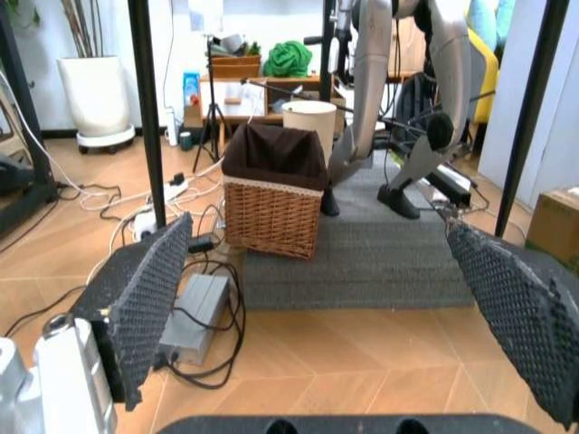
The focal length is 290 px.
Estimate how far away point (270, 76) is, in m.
2.188
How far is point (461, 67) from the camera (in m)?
0.896
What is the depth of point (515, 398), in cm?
72.1
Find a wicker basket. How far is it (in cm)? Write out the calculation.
Position in the image: (272, 217)
Edge pixels: (226, 211), (318, 225)
Span in the image = √((318 − 226)² + (225 − 211)²) = 93 px
True span ≈ 28.9 cm
Distance from the camera = focal length × true span ÷ span in the image = 290 × 28.9 ÷ 93 = 90.1 cm
